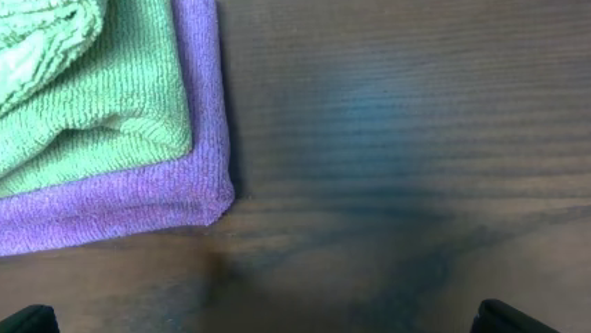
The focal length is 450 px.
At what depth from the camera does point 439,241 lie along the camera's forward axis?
7.07 inches

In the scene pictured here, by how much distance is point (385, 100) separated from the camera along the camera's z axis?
0.211 meters

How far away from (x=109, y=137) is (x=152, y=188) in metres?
0.024

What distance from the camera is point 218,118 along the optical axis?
18.1 cm

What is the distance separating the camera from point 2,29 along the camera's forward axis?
12.3 cm

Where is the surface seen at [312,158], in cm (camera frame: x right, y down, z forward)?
(0.7, -0.4, 19.9)

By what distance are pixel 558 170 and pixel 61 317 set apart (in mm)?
209

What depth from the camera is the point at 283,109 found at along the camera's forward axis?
8.31 inches

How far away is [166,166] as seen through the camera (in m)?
0.164

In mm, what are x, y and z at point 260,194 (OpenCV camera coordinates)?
(-16, 12, 192)

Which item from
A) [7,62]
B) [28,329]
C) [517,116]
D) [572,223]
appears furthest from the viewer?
[517,116]

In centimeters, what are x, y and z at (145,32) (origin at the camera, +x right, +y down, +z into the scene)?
(-5.7, -5.1, 16.5)

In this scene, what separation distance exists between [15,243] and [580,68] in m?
0.260

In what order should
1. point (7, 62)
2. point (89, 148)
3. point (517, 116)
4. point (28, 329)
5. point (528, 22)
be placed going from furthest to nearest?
point (528, 22) > point (517, 116) > point (89, 148) > point (7, 62) > point (28, 329)

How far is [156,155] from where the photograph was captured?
0.162 m

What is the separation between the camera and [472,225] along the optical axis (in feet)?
0.596

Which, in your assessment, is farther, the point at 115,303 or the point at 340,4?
the point at 340,4

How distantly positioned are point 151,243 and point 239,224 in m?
0.038

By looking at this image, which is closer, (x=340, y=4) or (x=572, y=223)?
(x=572, y=223)

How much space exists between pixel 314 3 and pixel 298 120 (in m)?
0.075

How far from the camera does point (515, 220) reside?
0.598 ft

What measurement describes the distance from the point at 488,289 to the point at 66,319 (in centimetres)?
16.2

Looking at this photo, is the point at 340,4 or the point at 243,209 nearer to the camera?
the point at 243,209
